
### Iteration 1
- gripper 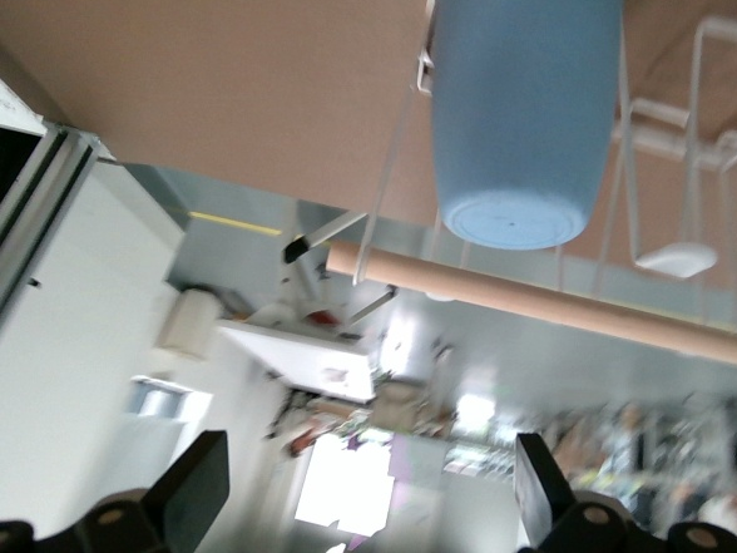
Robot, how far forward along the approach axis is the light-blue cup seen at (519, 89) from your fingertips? Around 0.6 centimetres.
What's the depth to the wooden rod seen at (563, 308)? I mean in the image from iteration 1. Around 21.3 centimetres.

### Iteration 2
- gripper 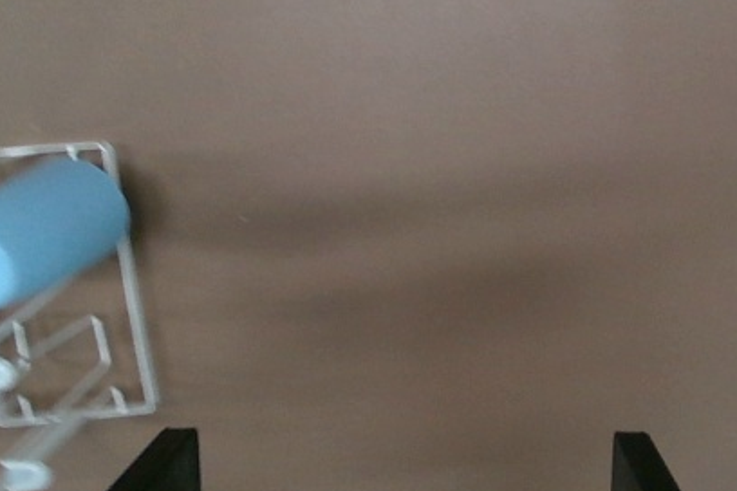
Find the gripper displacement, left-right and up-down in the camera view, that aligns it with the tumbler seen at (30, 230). 25.0 centimetres left, 0.8 centimetres up.
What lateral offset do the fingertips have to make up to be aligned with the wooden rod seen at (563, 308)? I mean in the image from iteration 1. 8.0 centimetres right.
